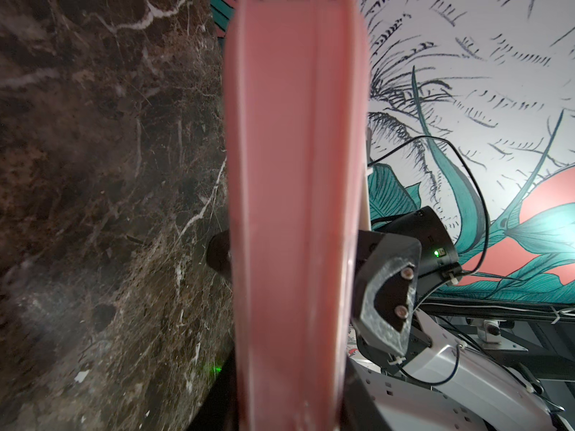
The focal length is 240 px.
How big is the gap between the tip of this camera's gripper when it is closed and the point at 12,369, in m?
0.127

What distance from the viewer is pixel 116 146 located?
0.534ft

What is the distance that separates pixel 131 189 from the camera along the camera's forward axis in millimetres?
175

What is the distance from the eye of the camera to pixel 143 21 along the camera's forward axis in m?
0.184

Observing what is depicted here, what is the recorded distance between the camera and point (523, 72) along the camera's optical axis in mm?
350

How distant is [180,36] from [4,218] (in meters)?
0.206

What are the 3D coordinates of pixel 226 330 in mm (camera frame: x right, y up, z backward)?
(-85, -149, -339)

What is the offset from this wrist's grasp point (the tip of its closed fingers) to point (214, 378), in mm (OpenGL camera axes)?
(-89, -139, -207)

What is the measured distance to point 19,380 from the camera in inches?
4.50

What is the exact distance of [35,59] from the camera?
0.116 m

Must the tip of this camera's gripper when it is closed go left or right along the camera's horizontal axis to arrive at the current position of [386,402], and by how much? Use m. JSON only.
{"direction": "right", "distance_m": 0.129}

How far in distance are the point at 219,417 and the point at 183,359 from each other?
21.7cm

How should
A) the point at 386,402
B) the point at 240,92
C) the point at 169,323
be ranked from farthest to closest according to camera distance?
the point at 386,402
the point at 169,323
the point at 240,92

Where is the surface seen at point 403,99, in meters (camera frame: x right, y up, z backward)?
(0.192, 0.180, -0.395)

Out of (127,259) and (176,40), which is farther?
(176,40)

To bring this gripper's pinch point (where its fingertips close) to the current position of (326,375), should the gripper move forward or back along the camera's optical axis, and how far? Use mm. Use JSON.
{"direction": "back", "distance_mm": 35}

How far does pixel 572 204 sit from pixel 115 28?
2.405 feet

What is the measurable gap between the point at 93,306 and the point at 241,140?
16.3 centimetres

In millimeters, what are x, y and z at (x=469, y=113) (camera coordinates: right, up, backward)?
(299, 157, -394)

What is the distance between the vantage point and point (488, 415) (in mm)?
287

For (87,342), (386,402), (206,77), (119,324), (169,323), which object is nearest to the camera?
(87,342)

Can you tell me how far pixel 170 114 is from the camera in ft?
0.715

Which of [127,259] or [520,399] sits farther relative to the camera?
[520,399]

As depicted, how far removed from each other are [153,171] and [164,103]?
59 mm

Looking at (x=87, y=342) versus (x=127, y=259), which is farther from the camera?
(x=127, y=259)

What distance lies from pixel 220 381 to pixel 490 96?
19.83 inches

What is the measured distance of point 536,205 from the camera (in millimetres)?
475
